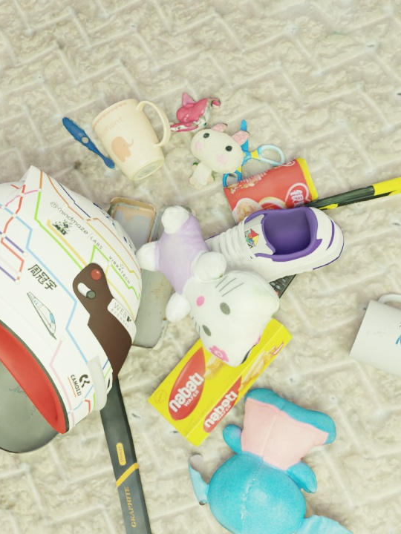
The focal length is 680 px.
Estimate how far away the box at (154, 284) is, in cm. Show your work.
Edge pixels: (124, 197), (153, 347)
Real span ~ 22.6 cm
Span in pixels = sqrt((153 - 124)**2 + (347 - 197)**2) = 153 px
Depth = focal length * real span / span in pixels = 680 * 22.6 / 153 = 100.4 cm
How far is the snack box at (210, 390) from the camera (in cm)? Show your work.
Edge pixels: (275, 319), (175, 428)
Real span ~ 20.5 cm
Span in pixels = sqrt((275 - 175)**2 + (428 - 319)**2) = 148 px
Depth = focal length * real span / span in pixels = 680 * 20.5 / 148 = 94.2 cm
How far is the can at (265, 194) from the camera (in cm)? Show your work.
Edge pixels: (230, 207), (311, 176)
Real span ~ 12.5 cm
Span in pixels = sqrt((311 - 230)**2 + (207 - 176)**2) = 87 px
Depth = focal length * real span / span in pixels = 680 * 12.5 / 87 = 97.7 cm
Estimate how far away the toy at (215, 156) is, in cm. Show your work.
Edge pixels: (201, 129), (200, 188)
Real span ~ 9.0 cm
Span in pixels = sqrt((201 - 200)**2 + (188 - 129)**2) = 59 px
Depth = focal length * real span / span in pixels = 680 * 9.0 / 59 = 103.7 cm
